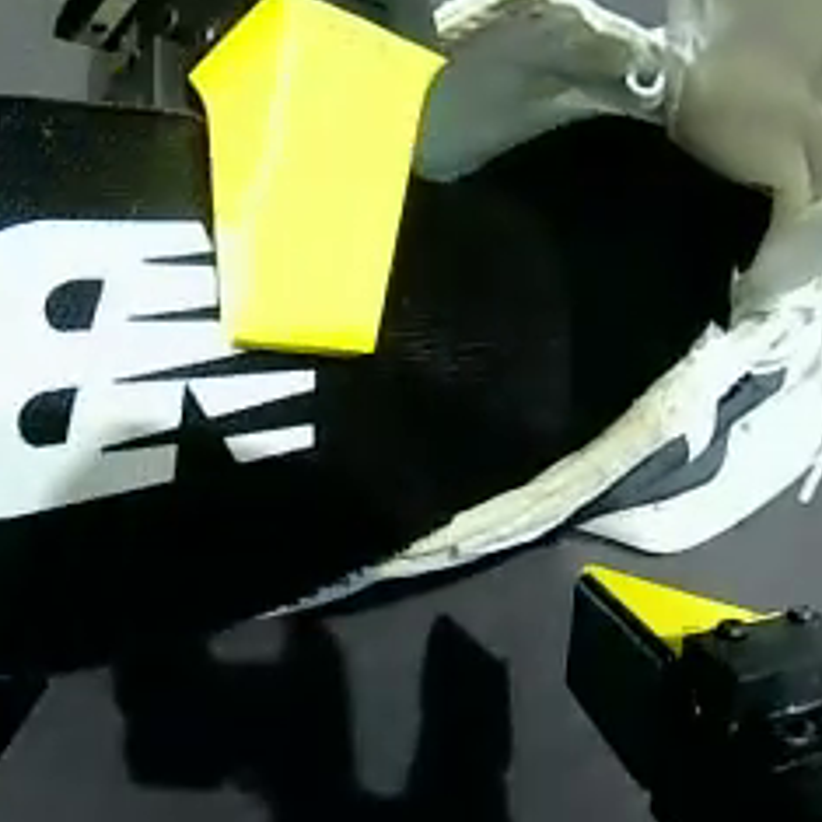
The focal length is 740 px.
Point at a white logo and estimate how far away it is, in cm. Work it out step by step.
Pixel: (117, 369)
Edges: (72, 221), (133, 486)
Size in the image = √((133 − 72)² + (486 − 221)²) = 272 px
Real size ≈ 2.8 cm
Depth = focal length × real size ÷ size in the image = 740 × 2.8 ÷ 272 = 7.6 cm
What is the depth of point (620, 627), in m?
0.09
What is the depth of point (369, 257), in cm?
8.2
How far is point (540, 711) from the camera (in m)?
0.17
